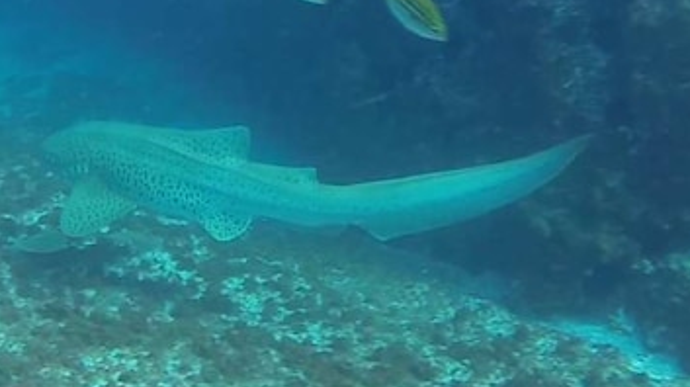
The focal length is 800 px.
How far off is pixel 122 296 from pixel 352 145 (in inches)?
177

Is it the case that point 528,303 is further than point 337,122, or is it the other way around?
point 337,122

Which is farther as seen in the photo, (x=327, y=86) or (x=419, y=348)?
(x=327, y=86)

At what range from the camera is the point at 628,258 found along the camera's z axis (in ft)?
31.1

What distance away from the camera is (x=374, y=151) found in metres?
11.5

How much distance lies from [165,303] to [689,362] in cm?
549

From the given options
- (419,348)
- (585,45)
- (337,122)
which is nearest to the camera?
(419,348)

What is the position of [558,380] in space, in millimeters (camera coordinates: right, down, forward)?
(2006, 1811, 8081)

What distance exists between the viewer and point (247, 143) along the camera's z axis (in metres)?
9.08

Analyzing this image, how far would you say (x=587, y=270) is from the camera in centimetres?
966

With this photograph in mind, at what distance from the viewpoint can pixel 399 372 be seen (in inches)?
308

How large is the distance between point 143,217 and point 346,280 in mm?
2954

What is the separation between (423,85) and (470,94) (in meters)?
0.70

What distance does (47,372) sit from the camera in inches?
272

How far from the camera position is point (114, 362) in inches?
285

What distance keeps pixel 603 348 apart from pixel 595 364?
42 cm

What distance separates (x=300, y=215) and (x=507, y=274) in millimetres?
3218

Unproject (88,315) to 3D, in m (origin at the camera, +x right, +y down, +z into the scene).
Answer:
(-2.66, 1.27, 8.01)

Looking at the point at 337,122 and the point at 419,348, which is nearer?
the point at 419,348

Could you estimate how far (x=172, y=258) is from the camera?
379 inches

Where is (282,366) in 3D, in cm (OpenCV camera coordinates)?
(-62, 166, 765)

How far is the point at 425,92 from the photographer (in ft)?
36.5

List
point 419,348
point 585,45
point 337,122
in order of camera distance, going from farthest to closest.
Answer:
point 337,122 > point 585,45 > point 419,348
